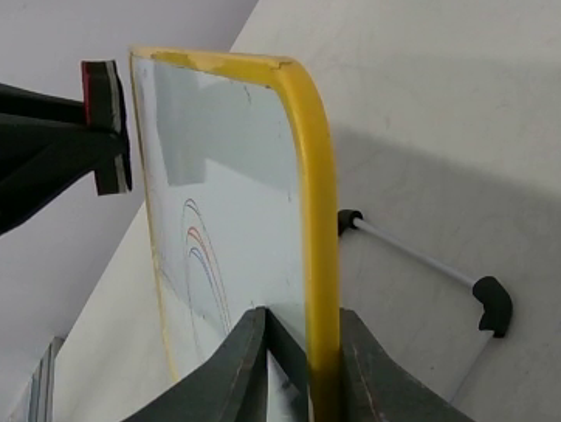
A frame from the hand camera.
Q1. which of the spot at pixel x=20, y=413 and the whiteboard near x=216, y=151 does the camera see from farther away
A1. The spot at pixel x=20, y=413.

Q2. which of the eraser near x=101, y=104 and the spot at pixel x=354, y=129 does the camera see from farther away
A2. The spot at pixel x=354, y=129.

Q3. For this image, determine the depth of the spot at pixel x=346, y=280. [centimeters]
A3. 33.8 cm.

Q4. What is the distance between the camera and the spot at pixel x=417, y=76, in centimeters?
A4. 37.5 cm.

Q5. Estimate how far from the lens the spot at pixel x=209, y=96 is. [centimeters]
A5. 17.2 cm.

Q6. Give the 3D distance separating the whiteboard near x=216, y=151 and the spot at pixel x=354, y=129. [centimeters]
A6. 24.9 cm.

